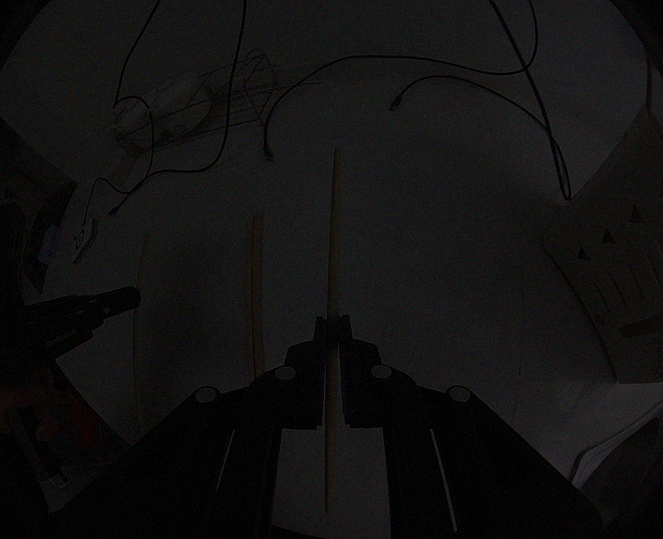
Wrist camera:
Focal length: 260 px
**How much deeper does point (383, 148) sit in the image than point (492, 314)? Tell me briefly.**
About 74mm.

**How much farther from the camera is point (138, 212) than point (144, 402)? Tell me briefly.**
by 101mm

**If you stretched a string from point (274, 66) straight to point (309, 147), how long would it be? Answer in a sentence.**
I get 181mm.

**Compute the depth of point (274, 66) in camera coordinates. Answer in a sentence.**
Point (274, 66) sits about 300mm away.

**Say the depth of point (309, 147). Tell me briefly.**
Estimated at 272mm.

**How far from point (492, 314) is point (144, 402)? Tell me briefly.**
Estimated: 378mm.

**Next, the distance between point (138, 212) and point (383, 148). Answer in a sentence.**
They're about 363mm apart.

